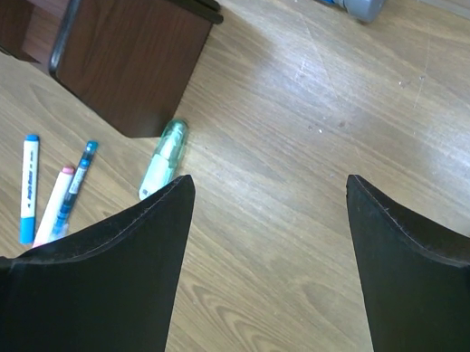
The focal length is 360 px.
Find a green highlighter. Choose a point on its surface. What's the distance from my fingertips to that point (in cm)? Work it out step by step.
Where the fingertips would meet: pixel (268, 183), depth ≈ 14.9 cm
Green highlighter: pixel (168, 152), depth ≈ 33.1 cm
Forward = object depth − fingertip depth = 33.1 − 14.9 = 18.2 cm
Right of the fingertips ≈ -10.1 cm
Down from the fingertips ≈ -0.5 cm
Distance = √(forward² + right² + down²) = √(18.2² + (-10.1)² + (-0.5)²) = 20.8 cm
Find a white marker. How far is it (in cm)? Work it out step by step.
Pixel: (32, 139)
Opposite edges: (26, 244), (31, 134)
Size in pixels = √((31 − 26)² + (244 − 134)²) = 110 px
Actual size ≈ 12.4 cm
Distance = focal length × actual size ÷ size in pixels = 360 × 12.4 ÷ 110 = 40.6 cm
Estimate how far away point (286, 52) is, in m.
0.307
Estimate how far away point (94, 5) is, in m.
0.217
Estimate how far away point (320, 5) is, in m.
0.297
